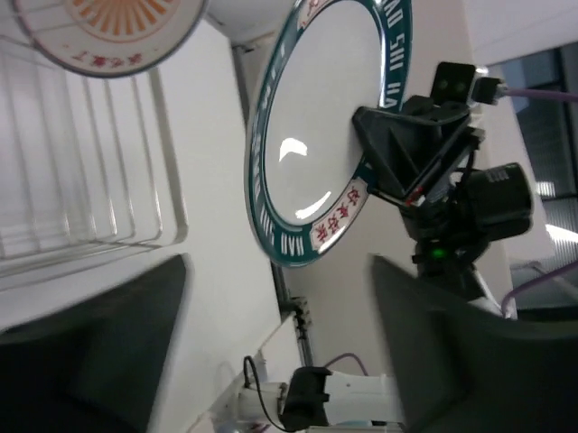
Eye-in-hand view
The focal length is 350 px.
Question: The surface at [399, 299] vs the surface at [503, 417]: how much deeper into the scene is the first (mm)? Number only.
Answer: 50

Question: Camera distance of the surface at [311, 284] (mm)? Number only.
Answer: 1002

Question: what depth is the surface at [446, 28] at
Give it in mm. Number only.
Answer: 841

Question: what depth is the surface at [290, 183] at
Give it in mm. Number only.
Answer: 208

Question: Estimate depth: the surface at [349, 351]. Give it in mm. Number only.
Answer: 959

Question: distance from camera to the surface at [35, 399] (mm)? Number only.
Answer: 64

